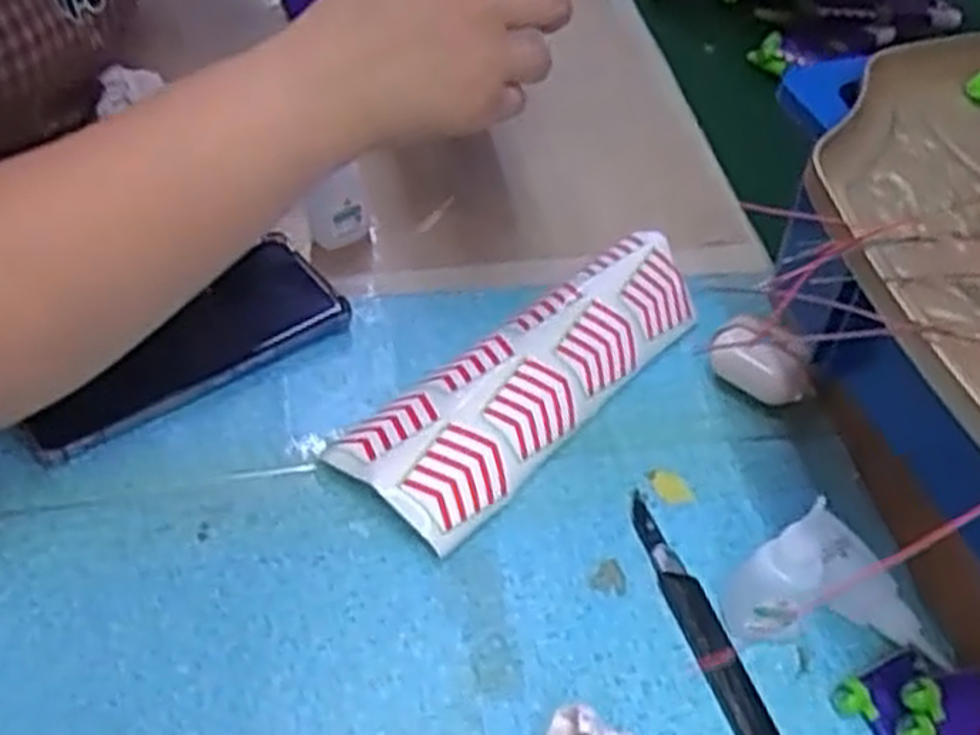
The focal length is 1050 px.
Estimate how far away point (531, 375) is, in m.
0.508
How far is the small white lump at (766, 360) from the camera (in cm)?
54.0
